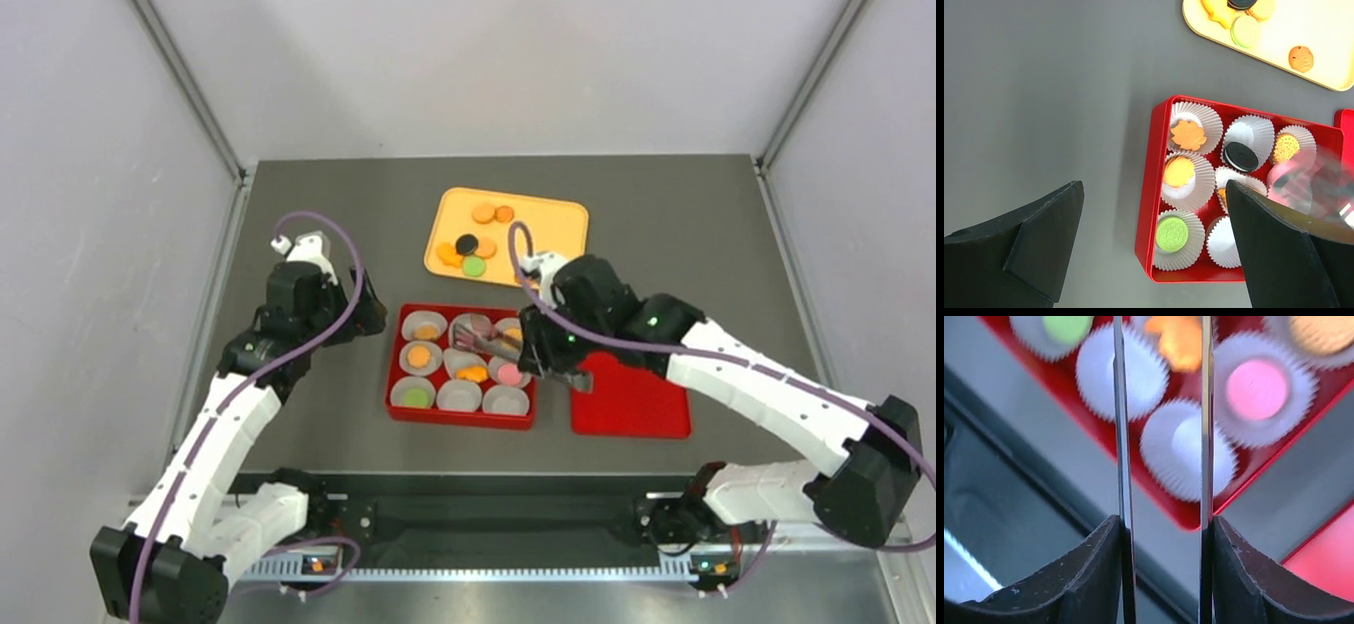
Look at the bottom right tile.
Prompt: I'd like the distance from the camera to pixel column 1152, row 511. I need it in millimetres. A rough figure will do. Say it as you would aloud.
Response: Three hundred thirty-two millimetres.

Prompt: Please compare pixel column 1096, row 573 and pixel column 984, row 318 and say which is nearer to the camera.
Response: Pixel column 1096, row 573.

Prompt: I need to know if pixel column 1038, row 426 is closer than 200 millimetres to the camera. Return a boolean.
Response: False

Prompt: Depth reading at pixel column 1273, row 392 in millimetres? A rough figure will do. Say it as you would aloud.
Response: Two hundred sixty-one millimetres.

